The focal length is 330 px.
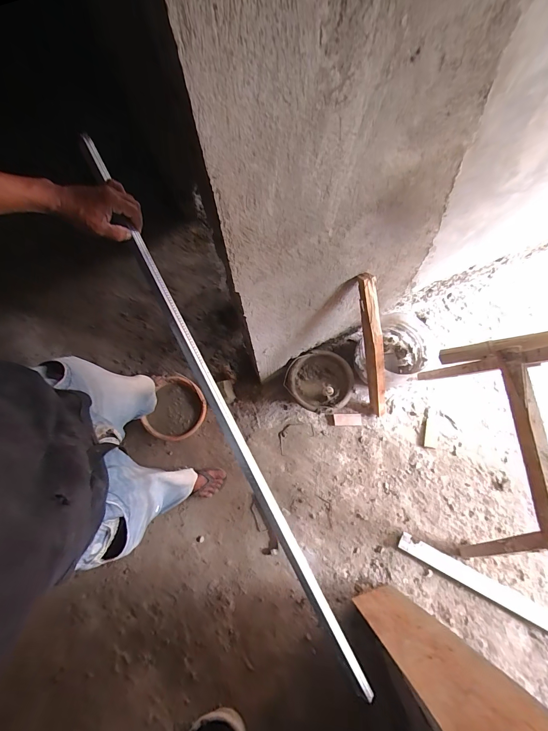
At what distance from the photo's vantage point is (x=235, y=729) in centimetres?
96.1

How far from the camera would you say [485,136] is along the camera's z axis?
628mm

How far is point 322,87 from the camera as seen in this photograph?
0.41 metres

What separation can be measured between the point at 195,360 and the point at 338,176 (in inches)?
15.21

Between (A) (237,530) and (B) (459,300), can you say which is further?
(B) (459,300)

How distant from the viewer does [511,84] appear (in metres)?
0.54

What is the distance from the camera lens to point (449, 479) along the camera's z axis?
1.30 metres

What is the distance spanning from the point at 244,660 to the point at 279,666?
118mm

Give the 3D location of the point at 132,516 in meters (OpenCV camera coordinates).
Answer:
(-0.255, 0.272, 0.595)

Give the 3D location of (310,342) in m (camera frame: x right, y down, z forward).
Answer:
(0.136, -0.084, 1.213)

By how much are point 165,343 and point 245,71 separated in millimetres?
1220

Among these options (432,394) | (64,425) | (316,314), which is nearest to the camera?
(64,425)

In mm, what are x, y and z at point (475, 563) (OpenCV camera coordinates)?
(727, 717, 1191)

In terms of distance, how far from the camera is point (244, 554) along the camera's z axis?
48.08 inches

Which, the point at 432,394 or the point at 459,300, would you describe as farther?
the point at 459,300

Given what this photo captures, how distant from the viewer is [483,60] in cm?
49.7

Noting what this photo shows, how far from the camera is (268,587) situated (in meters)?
1.18

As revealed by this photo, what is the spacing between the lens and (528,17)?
18.07 inches

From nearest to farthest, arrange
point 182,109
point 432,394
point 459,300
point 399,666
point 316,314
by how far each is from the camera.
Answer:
1. point 182,109
2. point 399,666
3. point 316,314
4. point 432,394
5. point 459,300

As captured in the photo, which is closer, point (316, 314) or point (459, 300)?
point (316, 314)

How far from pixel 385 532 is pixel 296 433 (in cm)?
49.0

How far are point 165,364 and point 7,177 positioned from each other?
1.05m

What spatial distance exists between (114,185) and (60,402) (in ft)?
1.17
